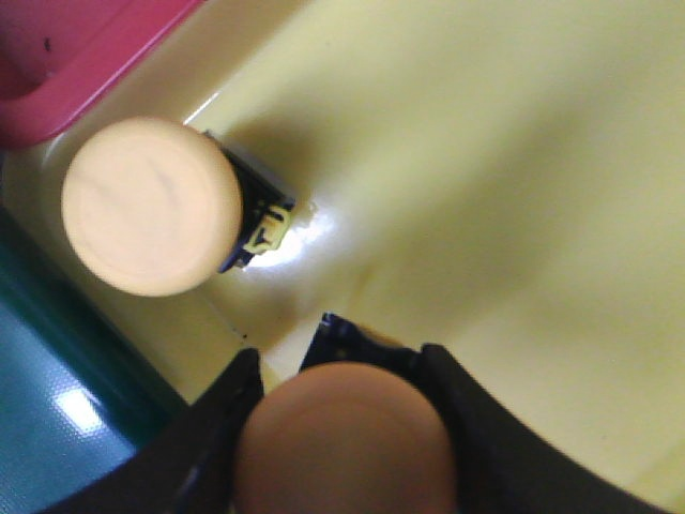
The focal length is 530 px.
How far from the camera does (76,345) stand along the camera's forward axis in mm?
130

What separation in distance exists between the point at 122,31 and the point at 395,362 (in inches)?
4.79

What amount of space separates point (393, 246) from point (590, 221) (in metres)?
0.068

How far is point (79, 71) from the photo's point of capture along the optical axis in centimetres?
15.6

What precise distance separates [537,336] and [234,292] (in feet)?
0.361

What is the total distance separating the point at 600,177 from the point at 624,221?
0.68 inches

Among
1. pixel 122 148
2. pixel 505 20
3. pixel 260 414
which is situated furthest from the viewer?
pixel 505 20

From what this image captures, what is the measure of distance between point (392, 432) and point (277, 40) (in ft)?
0.469

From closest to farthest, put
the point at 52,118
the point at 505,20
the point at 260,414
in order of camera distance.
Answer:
the point at 260,414 → the point at 52,118 → the point at 505,20

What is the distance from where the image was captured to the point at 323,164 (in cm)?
18.7

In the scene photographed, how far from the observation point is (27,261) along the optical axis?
5.26 inches

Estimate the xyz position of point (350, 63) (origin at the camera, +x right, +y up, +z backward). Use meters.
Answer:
(0.004, 0.062, -0.183)

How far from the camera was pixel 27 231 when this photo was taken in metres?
0.141

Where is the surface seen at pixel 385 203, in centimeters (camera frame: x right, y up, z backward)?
(1.7, 1.4, -18.7)

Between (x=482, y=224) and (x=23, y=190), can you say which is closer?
(x=23, y=190)

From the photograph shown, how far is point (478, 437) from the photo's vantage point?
0.078 meters

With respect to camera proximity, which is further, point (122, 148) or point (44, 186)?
point (44, 186)

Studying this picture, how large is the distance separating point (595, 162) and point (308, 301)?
11.1 cm

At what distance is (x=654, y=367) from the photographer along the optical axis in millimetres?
188

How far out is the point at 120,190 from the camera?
11.4 cm

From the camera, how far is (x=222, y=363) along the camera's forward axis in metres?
0.183

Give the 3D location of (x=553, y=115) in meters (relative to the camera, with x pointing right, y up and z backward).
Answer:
(0.073, 0.044, -0.181)
